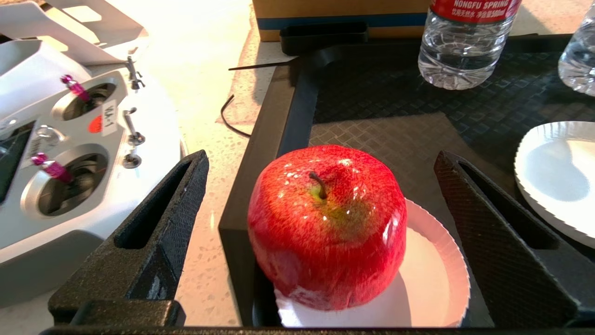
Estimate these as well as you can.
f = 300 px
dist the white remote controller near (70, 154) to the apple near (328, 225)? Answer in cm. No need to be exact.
It's about 18 centimeters.

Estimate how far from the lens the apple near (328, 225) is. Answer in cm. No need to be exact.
That's 12 centimeters.

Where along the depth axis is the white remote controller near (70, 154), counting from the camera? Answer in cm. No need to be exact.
19 centimeters.

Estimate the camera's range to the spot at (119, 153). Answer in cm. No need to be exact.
18 centimeters from the camera.

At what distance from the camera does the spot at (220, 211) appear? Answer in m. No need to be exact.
0.22 meters or so.

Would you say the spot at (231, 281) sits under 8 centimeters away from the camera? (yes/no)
No

